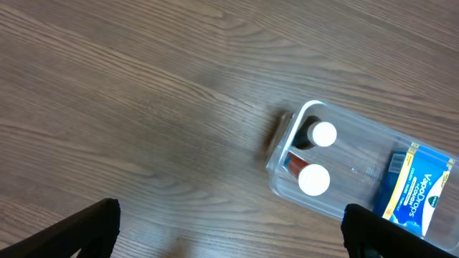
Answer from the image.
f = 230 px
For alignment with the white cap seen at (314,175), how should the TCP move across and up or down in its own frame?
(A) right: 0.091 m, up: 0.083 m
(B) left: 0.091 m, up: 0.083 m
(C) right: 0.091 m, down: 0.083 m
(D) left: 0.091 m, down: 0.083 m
C
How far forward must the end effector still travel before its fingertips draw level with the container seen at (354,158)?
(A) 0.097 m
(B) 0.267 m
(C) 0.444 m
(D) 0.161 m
B
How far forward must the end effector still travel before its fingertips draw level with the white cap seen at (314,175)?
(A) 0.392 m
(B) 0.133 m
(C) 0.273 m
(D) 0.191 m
B
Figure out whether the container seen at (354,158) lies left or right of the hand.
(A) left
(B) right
B
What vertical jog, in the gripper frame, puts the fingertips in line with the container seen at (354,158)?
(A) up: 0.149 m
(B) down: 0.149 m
B
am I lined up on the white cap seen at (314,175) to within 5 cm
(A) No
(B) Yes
A
